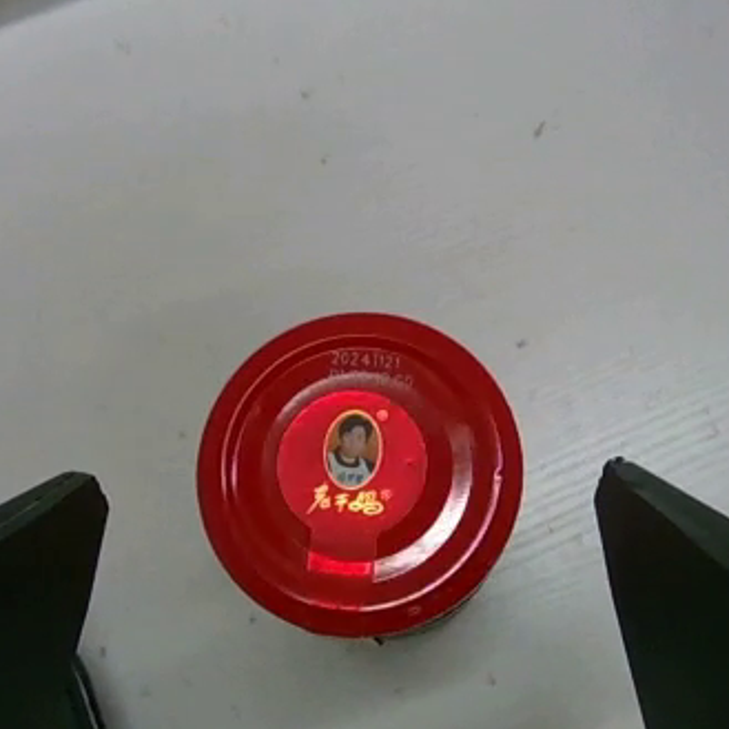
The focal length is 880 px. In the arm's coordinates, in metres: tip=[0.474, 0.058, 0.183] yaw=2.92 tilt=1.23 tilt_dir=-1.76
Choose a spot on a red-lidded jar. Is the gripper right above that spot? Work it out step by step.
Red-lidded jar: pixel (360, 448)
Where the gripper would land: (362, 516)
Error right in the picture ≈ 0.000 m
Error up in the picture ≈ 0.013 m
Picture right, in the arm's axes = (cos(yaw), sin(yaw)) = (cos(2.92), sin(2.92)) = (-0.976, 0.220)
Picture up, in the arm's axes = (-sin(yaw), cos(yaw)) = (-0.220, -0.976)
Move = error right × picture right + error up × picture up = 0.000 × (-0.976, 0.220) + 0.013 × (-0.220, -0.976) = (-0.003, -0.013) m
Goal = tip + move = (0.474, 0.058) + (-0.003, -0.013) = (0.471, 0.045) m
Distance to move = √((-0.003)² + (-0.013)²) = 0.013 m
Lined up (within 0.02 m)? 0.013 < 0.02, so yes
